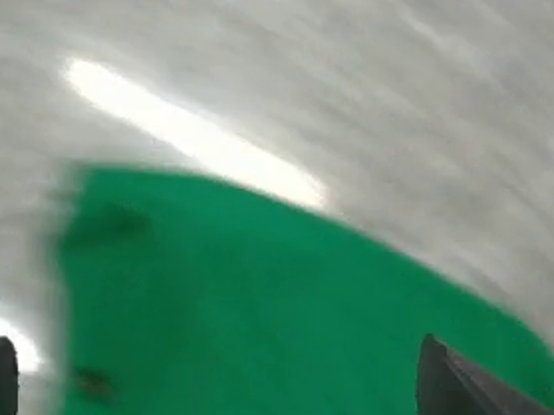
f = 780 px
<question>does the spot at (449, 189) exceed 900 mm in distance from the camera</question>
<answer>no</answer>
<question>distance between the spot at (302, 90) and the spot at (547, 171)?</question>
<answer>Close to 125 mm.</answer>
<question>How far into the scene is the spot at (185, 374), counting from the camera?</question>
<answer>It's about 374 mm away.</answer>
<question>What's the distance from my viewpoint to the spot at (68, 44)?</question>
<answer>About 416 mm from the camera.</answer>
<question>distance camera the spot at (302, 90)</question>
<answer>400 mm, roughly.</answer>
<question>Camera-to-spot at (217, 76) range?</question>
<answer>About 405 mm.</answer>
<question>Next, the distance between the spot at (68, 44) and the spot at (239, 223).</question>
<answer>They're about 134 mm apart.</answer>
